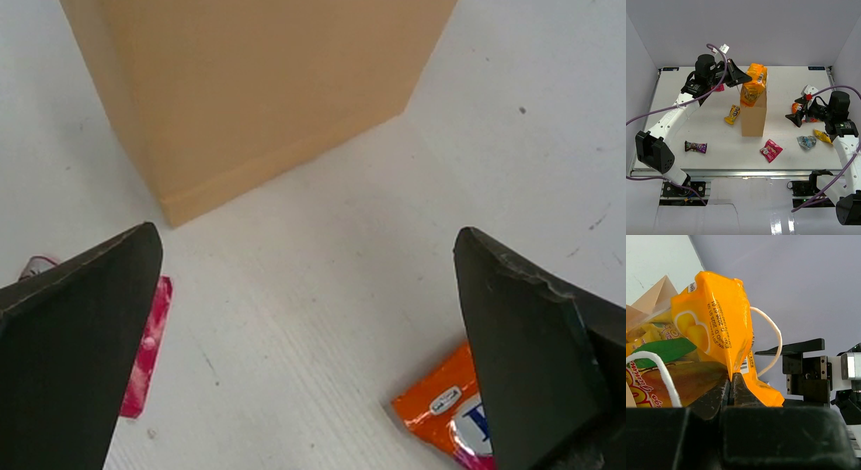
**Question:** Estimate the left/right move needed to align the gripper with the small orange packet at pixel x=449, y=409. (in millimeters)
**Answer:** right: 82 mm

**Question:** How far in front of the end effector tip, along its axis, is the small orange packet at pixel x=449, y=409, in millimeters?
**Answer:** 25 mm

